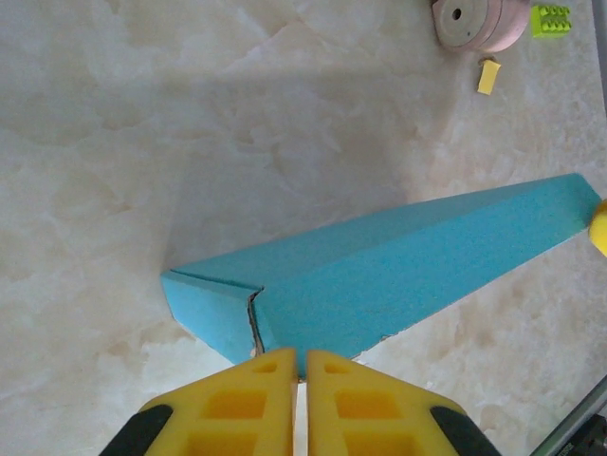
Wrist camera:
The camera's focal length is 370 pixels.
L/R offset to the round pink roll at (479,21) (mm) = right by 142
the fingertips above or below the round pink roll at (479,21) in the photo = below
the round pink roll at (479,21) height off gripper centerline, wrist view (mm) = up by 93
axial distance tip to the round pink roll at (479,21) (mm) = 268
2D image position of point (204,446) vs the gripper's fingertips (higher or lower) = lower
